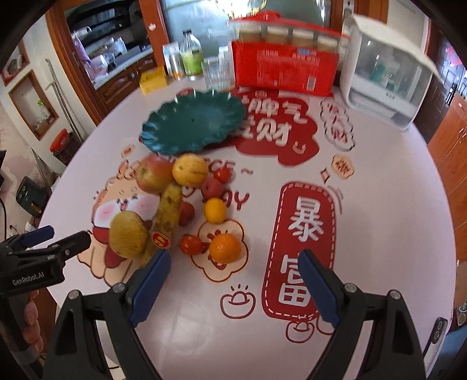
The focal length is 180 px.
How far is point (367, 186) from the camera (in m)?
0.265
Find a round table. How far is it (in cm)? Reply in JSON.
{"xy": [379, 234], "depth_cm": 22.2}
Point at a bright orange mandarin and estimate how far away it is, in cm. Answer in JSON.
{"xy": [225, 248], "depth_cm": 20.5}
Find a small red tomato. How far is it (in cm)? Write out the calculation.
Location: (191, 245)
Edges: (180, 241), (203, 249)
Apparent size = √((203 − 180)² + (249 − 241)²) = 24 px
Physical size ≈ 3.2 cm
Depth = focal length × physical size / apparent size = 180 × 3.2 / 24 = 24.0 cm
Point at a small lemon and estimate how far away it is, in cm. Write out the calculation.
Location: (215, 210)
Edges: (214, 197), (214, 224)
Apparent size = 224 − 197 = 27 px
Physical size ≈ 3.6 cm
Depth = focal length × physical size / apparent size = 180 × 3.6 / 27 = 24.0 cm
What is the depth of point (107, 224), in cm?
27.0
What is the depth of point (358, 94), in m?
0.334
